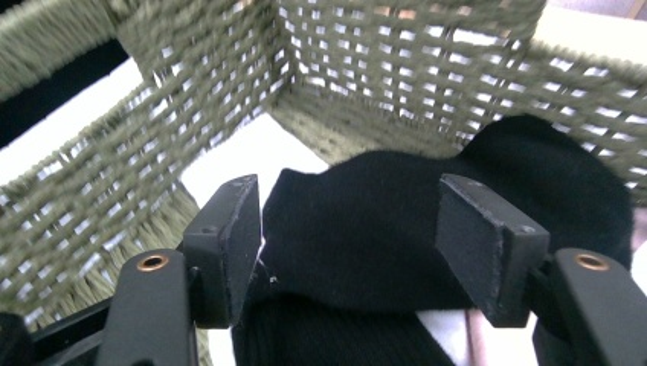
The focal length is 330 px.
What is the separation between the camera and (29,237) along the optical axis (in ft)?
0.500

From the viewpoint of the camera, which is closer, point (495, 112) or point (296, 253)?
point (296, 253)

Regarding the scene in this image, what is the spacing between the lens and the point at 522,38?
12.7cm

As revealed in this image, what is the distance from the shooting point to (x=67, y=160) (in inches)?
6.03

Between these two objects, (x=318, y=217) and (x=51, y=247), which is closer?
(x=318, y=217)

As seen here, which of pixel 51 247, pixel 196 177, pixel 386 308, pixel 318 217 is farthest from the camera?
pixel 196 177

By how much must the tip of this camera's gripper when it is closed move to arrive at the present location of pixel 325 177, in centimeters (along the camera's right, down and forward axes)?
(-0.7, -0.9, 4.4)

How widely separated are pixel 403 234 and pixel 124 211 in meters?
0.153

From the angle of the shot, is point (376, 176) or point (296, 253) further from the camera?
point (376, 176)

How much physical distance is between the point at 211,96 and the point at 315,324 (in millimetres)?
146

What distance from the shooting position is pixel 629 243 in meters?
0.106

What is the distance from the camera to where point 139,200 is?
18.8cm

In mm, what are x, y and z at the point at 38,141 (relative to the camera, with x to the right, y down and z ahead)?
(-238, -35, 276)

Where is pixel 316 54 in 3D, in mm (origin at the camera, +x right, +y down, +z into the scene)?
(-4, -81, 210)

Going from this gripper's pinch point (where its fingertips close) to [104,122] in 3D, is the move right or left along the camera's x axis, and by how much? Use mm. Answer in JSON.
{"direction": "left", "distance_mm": 114}

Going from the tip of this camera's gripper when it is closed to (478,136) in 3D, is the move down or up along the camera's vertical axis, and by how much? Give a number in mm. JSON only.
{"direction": "up", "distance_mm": 28}

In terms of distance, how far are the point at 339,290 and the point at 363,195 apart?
0.135ft

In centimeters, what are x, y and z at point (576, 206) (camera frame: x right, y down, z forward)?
(9.4, 0.9, 12.2)

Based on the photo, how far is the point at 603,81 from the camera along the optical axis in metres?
0.120

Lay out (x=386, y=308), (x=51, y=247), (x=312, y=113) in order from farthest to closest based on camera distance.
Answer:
(x=312, y=113)
(x=51, y=247)
(x=386, y=308)

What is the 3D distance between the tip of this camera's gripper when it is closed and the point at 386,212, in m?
0.029

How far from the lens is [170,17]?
16.0cm

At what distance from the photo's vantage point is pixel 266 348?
0.382 feet

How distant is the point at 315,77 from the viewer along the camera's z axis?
8.92 inches

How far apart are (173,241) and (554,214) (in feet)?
0.606

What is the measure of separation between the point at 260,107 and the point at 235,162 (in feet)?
0.157

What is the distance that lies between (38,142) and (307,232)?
274mm
